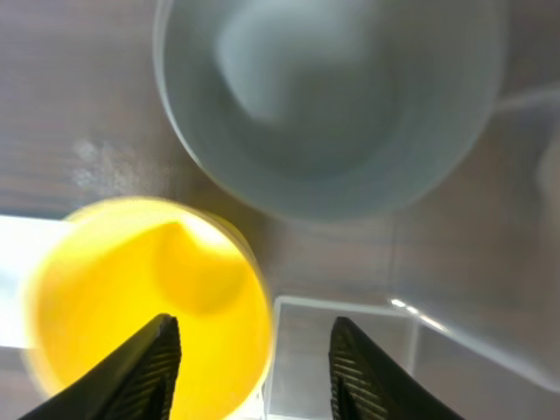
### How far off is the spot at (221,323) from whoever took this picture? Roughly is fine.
0.18 metres

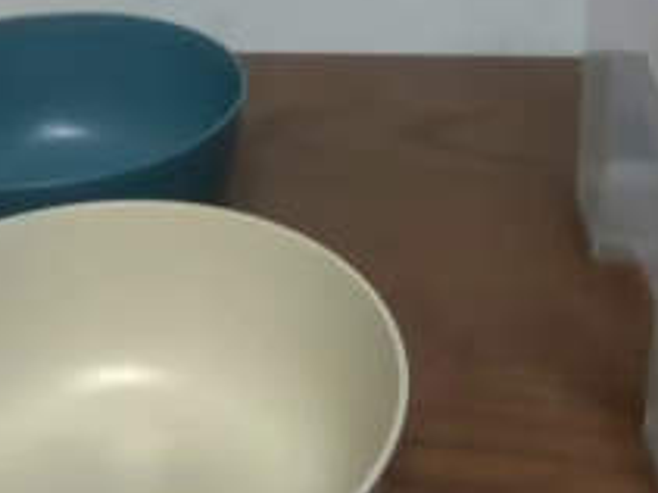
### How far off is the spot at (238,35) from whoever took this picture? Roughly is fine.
0.59 metres

